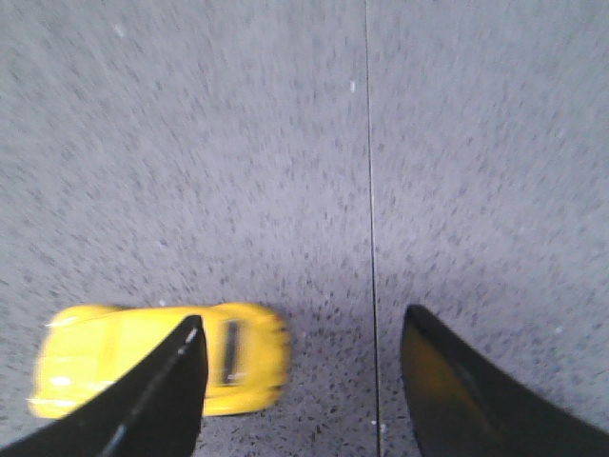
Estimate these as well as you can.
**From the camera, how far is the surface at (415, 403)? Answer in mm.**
Around 105 mm

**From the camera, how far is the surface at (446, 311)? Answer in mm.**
Around 231 mm

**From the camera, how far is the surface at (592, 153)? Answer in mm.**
Around 269 mm

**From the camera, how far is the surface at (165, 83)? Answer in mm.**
Around 285 mm

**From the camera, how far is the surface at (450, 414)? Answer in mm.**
Around 83 mm

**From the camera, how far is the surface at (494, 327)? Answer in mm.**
Around 228 mm

